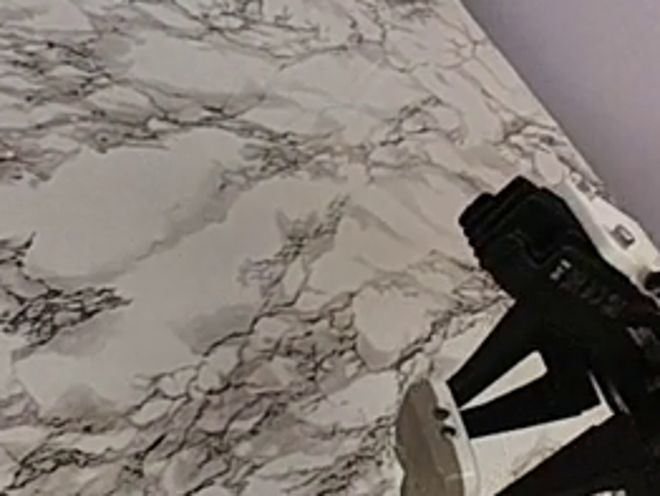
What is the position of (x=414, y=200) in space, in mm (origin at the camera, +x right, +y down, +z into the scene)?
(61, -35, 615)

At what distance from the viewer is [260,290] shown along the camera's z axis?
0.472m

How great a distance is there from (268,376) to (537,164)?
413 mm

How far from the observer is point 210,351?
42.7cm

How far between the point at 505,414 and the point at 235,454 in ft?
0.448

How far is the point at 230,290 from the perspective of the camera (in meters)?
0.459

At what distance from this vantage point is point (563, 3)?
2.873 ft

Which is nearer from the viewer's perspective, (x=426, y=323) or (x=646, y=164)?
(x=426, y=323)

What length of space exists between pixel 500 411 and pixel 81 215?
9.34 inches

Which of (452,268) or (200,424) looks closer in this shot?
(200,424)

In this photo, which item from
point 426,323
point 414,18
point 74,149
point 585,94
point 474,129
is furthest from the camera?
point 585,94

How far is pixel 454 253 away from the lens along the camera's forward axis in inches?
23.60

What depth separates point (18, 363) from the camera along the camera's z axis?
361mm

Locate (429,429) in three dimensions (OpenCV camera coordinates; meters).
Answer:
(0.036, 0.066, 0.305)

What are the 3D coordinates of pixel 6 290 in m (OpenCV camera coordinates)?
(-0.151, 0.022, 0.379)

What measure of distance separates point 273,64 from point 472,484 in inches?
16.12

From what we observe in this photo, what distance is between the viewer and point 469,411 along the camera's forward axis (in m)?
0.329

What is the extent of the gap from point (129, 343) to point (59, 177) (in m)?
0.104

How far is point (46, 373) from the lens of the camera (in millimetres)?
365

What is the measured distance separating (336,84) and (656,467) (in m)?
0.463

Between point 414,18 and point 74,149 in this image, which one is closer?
point 74,149

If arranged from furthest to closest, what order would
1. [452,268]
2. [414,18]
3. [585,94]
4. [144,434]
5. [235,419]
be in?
1. [585,94]
2. [414,18]
3. [452,268]
4. [235,419]
5. [144,434]

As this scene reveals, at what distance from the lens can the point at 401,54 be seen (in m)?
0.747
